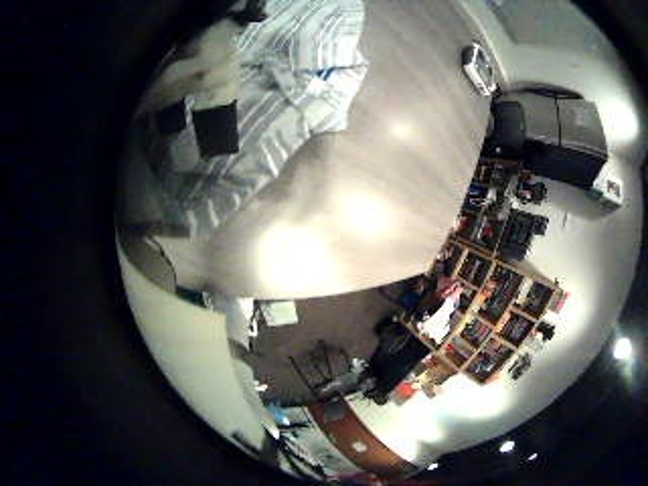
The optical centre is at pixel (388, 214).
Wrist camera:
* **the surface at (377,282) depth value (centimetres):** 36.3
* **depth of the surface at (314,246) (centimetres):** 24.0
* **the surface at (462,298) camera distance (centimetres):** 173.2
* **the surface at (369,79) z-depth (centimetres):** 20.7
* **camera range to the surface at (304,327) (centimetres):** 111.4
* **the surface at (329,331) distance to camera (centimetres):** 130.3
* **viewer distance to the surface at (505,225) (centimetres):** 152.9
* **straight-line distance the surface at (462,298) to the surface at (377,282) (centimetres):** 194.8
